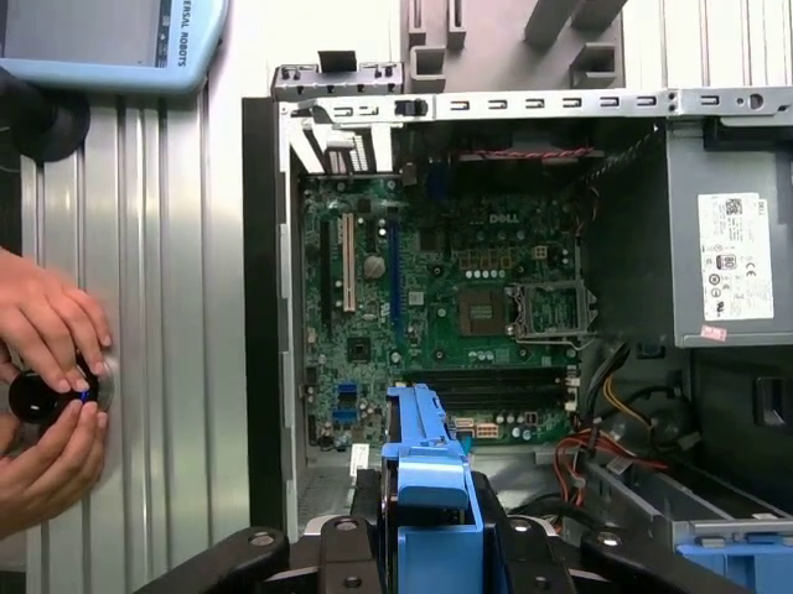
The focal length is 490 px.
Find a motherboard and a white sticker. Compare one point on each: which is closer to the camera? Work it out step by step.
Motherboard: at (455, 293), depth ≈ 44.0 cm
White sticker: at (734, 219), depth ≈ 29.8 cm
Comparison: 29.8 < 44.0
Answer: white sticker
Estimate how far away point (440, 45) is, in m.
0.454
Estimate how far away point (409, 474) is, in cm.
12.4
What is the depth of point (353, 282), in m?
0.429
